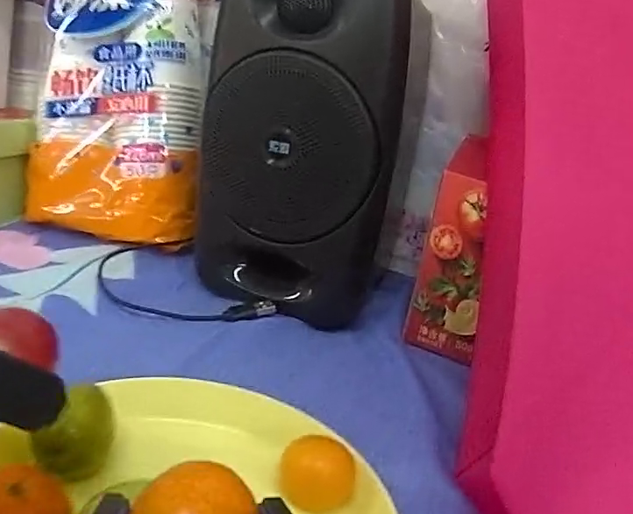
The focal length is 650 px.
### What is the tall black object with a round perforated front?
A speaker

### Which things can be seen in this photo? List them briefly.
Speaker, cable, packaged paper cups, red carton, plate, fruit, pink object, tablecloth

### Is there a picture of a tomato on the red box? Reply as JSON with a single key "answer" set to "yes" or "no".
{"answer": "yes"}

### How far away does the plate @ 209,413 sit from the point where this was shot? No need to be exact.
31 cm

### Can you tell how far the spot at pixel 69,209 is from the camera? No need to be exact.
48 cm

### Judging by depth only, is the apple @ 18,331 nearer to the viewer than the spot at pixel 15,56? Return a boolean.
True

